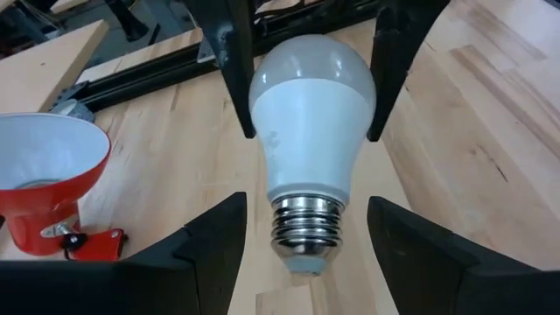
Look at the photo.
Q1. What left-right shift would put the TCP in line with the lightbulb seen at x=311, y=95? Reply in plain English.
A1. To line the gripper up with the lightbulb seen at x=311, y=95, it needs to move 0.001m right.

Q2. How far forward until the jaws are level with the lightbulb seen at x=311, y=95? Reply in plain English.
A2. The approach depth from the fingertips to the lightbulb seen at x=311, y=95 is about 0.014m.

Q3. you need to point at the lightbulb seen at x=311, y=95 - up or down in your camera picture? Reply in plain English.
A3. For the jaws to point directly at the lightbulb seen at x=311, y=95, the camera frame direction is up.

